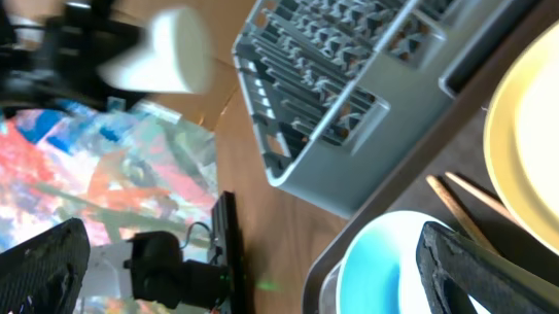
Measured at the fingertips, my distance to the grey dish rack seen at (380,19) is 16 inches.
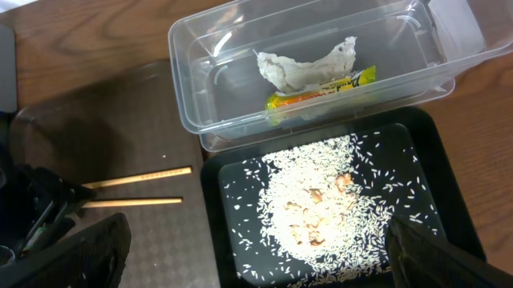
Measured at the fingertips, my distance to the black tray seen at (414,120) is 11 inches.
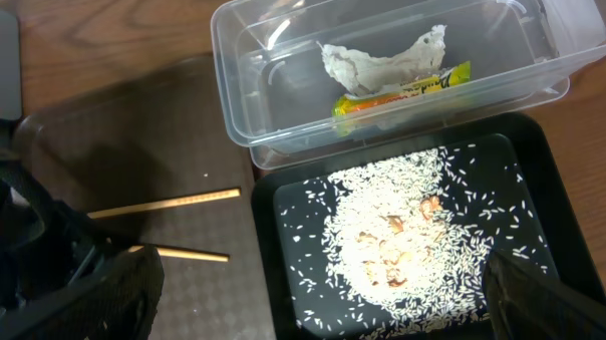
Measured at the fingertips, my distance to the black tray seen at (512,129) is 12 inches.
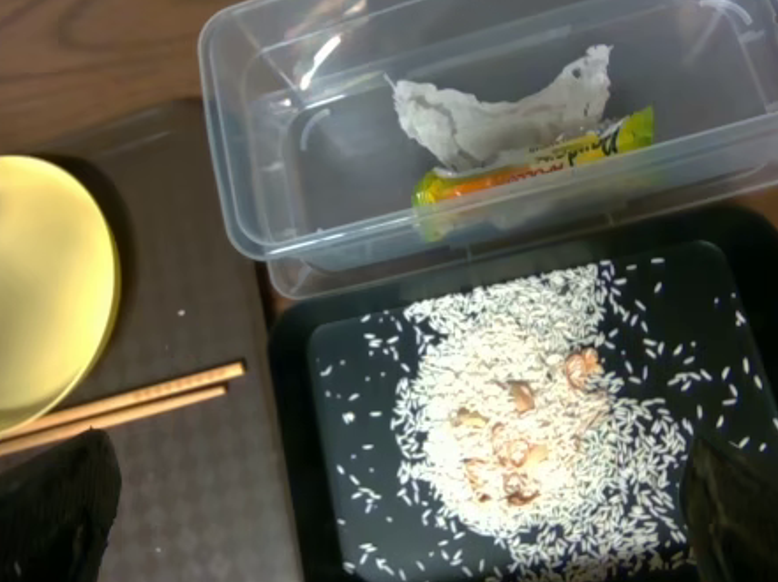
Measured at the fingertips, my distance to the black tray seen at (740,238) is 11 inches.
